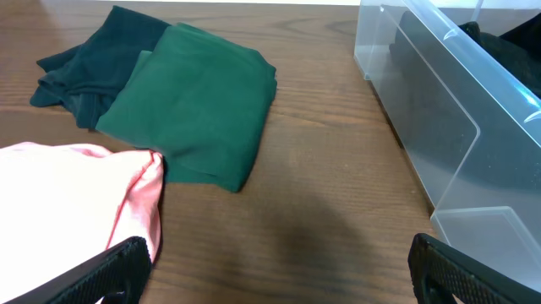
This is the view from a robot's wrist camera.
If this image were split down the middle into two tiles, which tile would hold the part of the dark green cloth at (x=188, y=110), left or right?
left
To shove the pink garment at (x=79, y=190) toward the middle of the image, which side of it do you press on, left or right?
left
